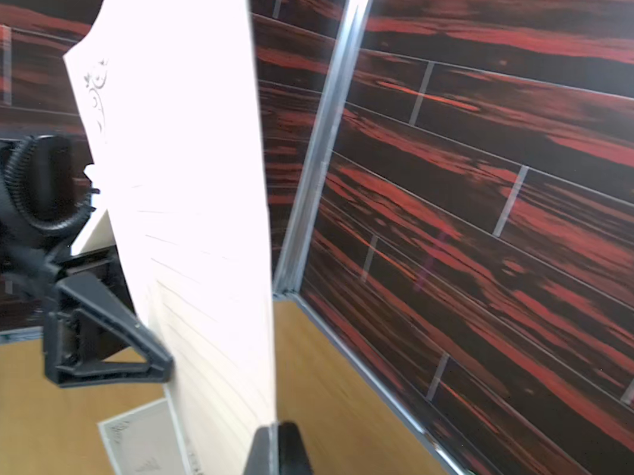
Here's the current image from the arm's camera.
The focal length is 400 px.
Query: Tell me how far into the scene the point at 568,314 sits, measured from the camera. (Unit: inches) Leave out the unit.
Result: 24.0
Query: I need to know which of the point at 337,77 and the point at 551,258 is farther from the camera.
Result: point at 337,77
Query: The point at 568,314 and the point at 9,183: distance (inches)? Leave out the unit.
Result: 26.6
Query: Estimate depth: the point at 9,183. (Unit: inches) Leave out the unit.
Result: 10.0
Query: From where this photo was taken, how far away is the point at 400,378 (inches)? Leave out the unit.
Result: 33.2
Query: When you look at this picture and think about how far things are from the camera, which would you say is nearer, the point at 363,140 or the point at 157,464?
Result: point at 157,464
